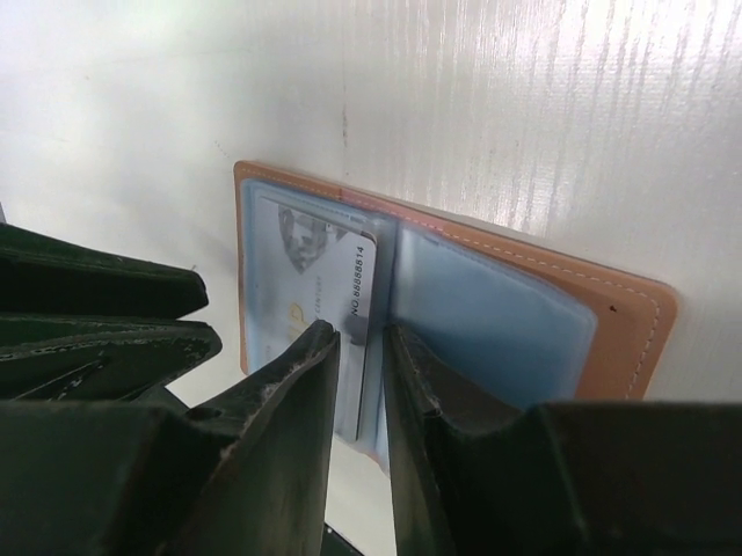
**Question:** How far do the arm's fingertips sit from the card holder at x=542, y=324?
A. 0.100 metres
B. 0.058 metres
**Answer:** B.

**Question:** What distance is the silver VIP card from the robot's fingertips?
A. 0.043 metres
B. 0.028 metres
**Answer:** B.

